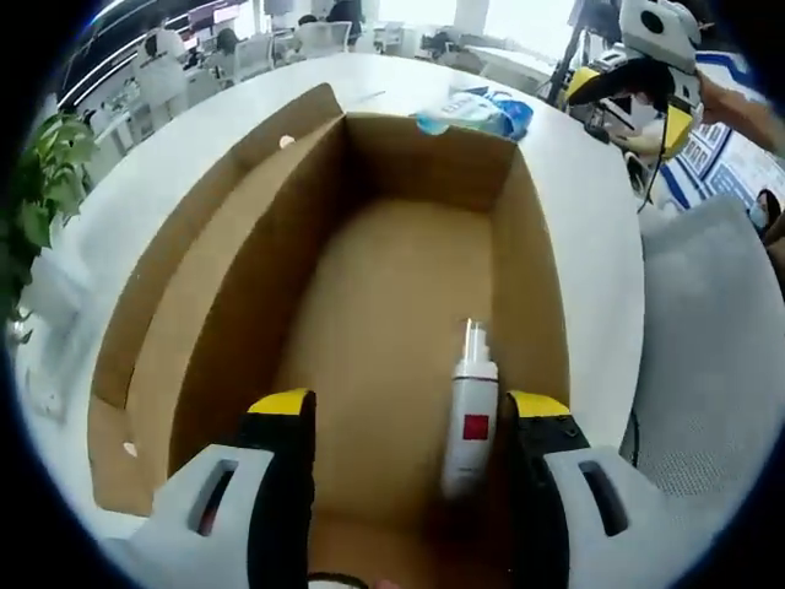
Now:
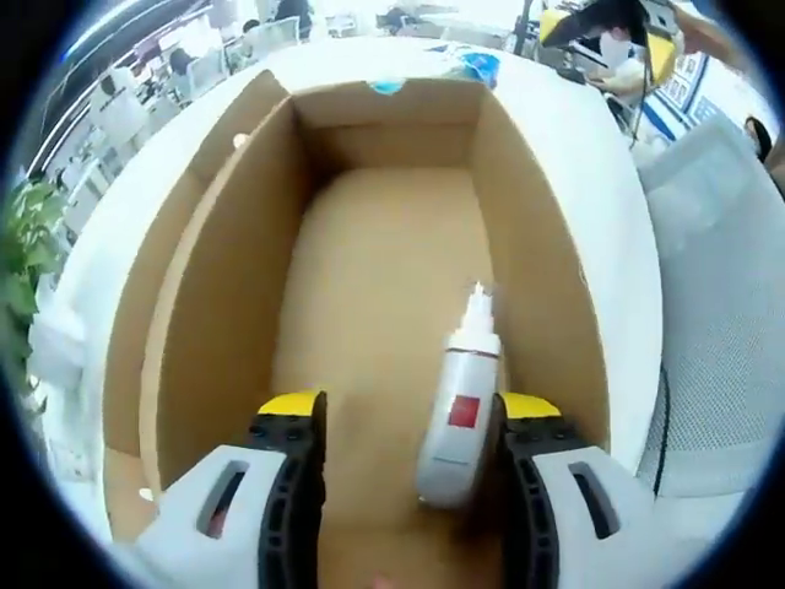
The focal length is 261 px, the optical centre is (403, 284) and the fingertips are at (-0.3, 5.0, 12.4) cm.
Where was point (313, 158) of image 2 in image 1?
[351, 175]
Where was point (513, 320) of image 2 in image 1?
[506, 358]
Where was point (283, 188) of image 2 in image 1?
[323, 200]
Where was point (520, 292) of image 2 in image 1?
[513, 335]
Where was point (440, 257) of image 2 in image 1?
[450, 294]
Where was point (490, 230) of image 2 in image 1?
[496, 278]
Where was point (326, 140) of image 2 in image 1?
[368, 162]
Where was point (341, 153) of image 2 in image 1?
[378, 177]
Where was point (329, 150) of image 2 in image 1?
[368, 171]
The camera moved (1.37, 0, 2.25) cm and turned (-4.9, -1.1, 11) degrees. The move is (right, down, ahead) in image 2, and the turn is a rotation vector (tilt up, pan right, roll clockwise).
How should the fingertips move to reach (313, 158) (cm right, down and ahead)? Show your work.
Match in image 1: (351, 175)
Lens distortion: too large to triangulate
Depth by eye ≈ 20.3 cm
Right of the camera ≈ -8.1 cm
Down from the camera ≈ -11.2 cm
Offset = (right, down, depth) - fingertips = (-8.1, -11.2, 20.3) - (-0.3, 5.0, 12.4) = (-7.8, -16.2, 7.9) cm
Between the fingers? no
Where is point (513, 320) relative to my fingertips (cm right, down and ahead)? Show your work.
Match in image 1: (506, 358)
Lens distortion: small
Corrected for the turn = (506, 358) rotated by (4.9, 1.1, -11) degrees = (520, 314)
Disparity in x = 520 - 513 = 7 px, too small to triangulate
Depth by eye ≈ 14.0 cm
Right of the camera ≈ 6.3 cm
Down from the camera ≈ 2.1 cm
Offset = (right, down, depth) - fingertips = (6.3, 2.1, 14.0) - (-0.3, 5.0, 12.4) = (6.6, -2.9, 1.6) cm
Between the fingers? no
